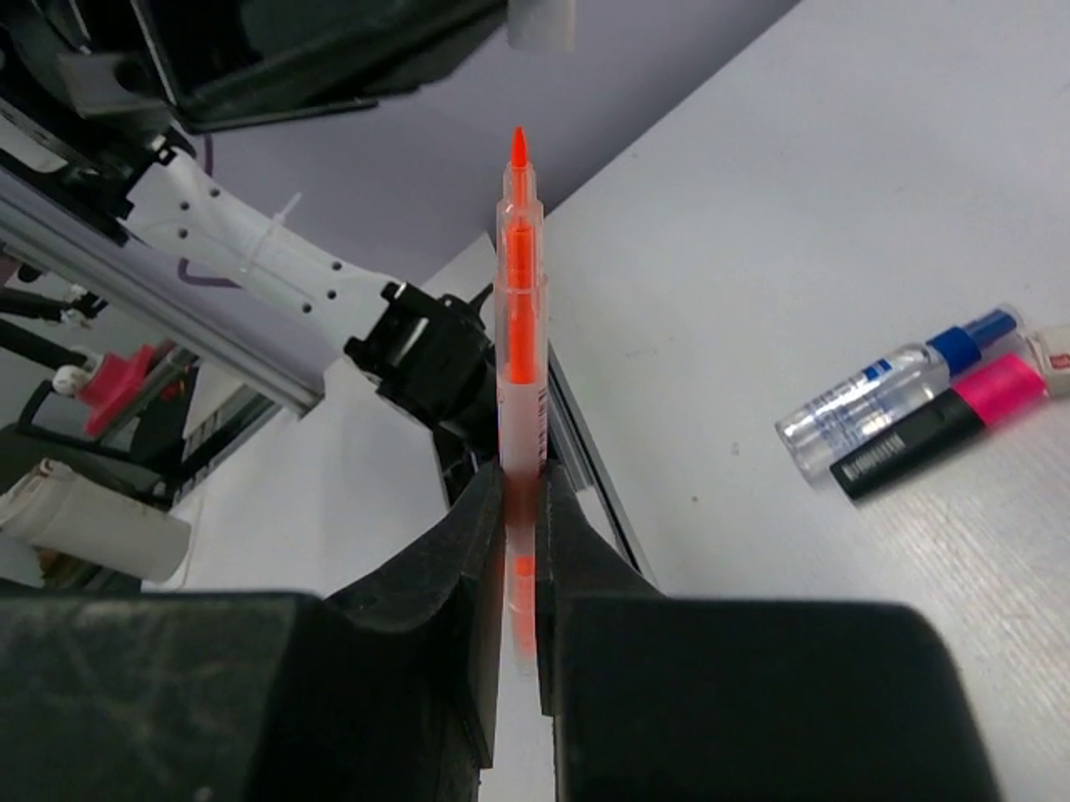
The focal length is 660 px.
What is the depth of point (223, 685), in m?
0.031
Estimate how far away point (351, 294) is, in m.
0.446
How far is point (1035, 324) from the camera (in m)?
0.336
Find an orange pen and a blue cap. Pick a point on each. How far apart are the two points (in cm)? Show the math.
Orange pen: pixel (522, 283), depth ≈ 11.4 cm
Blue cap: pixel (960, 343), depth ≈ 33.2 cm
Gap in the image plane ≈ 21.5 cm
Depth gap = 33.2 − 11.4 = 21.8 cm
Straight-line distance = √(gap in the image plane² + depth gap²) = √(21.5² + 21.8²) = 30.6 cm
